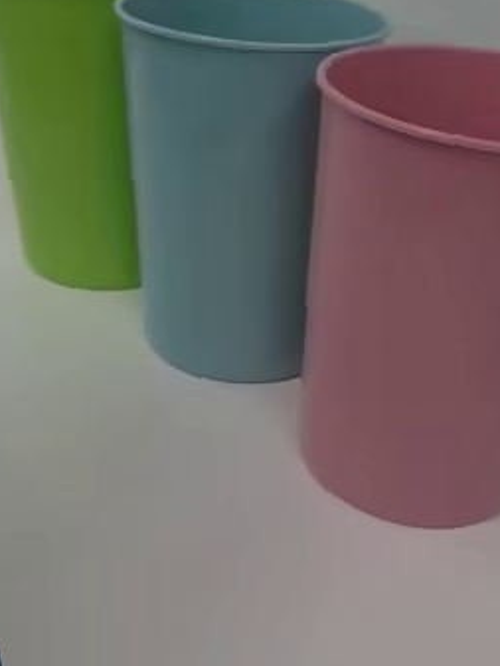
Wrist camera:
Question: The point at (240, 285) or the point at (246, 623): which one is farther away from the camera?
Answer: The point at (240, 285).

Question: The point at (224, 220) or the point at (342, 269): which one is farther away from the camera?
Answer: The point at (224, 220).

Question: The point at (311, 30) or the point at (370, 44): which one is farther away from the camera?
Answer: The point at (311, 30).

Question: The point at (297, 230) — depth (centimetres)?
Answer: 49.0 cm.

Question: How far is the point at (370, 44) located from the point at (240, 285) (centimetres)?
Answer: 15.8 cm.

